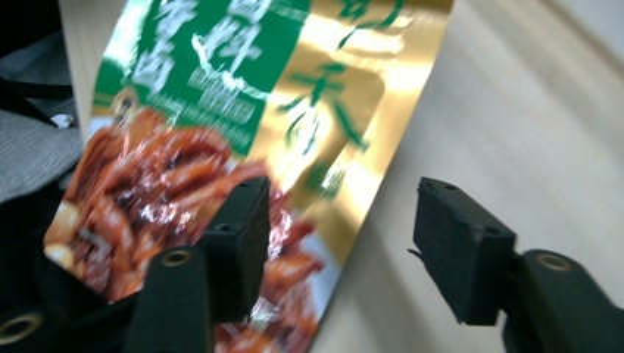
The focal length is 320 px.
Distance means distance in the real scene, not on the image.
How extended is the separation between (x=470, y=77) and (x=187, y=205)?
0.15 metres

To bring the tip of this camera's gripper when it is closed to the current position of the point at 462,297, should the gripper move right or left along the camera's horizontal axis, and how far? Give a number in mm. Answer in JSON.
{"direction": "right", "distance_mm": 26}

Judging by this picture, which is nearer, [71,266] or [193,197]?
[193,197]

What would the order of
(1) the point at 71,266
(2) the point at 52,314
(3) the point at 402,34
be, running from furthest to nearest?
(1) the point at 71,266
(3) the point at 402,34
(2) the point at 52,314

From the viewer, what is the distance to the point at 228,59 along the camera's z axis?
146 mm

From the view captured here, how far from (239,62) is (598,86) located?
16.4 cm

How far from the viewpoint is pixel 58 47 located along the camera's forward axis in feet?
4.03

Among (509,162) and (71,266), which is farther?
(71,266)

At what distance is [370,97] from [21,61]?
136.3 cm

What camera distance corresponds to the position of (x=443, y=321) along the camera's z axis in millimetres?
127

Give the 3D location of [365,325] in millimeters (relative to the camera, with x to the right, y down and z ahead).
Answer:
(22, 62, 133)

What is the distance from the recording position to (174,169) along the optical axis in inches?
5.92

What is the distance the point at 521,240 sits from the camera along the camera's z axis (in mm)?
131

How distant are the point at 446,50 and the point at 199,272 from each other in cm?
16.6

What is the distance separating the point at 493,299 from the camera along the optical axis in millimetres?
70

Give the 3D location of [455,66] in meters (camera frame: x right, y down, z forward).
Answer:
(0.074, -0.057, 0.165)

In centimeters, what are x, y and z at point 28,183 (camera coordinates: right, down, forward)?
(-22.9, 0.6, 25.7)

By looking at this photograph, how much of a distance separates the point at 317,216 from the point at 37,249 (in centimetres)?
24.9

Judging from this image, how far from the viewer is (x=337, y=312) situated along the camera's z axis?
0.449 ft

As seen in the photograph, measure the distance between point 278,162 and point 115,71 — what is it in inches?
4.10

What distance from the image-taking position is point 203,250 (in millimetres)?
68

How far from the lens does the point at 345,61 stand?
0.434 feet

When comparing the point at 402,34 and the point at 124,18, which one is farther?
the point at 124,18

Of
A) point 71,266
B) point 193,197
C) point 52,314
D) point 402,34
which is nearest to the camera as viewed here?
point 52,314

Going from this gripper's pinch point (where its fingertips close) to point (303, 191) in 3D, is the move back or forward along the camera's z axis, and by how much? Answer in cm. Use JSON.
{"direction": "forward", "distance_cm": 2.2}

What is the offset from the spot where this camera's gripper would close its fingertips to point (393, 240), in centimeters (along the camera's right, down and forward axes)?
(2.8, 2.2, 3.0)

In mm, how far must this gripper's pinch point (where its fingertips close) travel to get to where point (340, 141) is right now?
28
